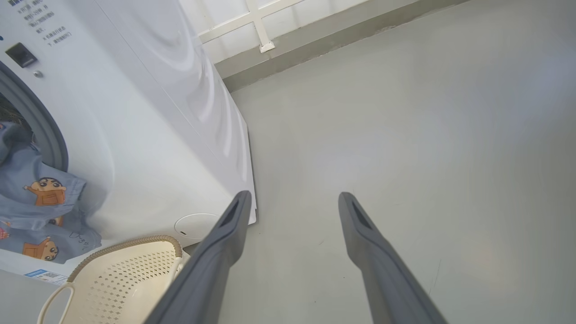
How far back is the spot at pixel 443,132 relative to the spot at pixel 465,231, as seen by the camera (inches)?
5.2
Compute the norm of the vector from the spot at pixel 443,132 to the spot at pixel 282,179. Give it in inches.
14.8
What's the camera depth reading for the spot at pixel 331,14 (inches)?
37.7
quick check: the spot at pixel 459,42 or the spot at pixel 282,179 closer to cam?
spot at pixel 282,179
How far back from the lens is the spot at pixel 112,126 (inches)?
10.7
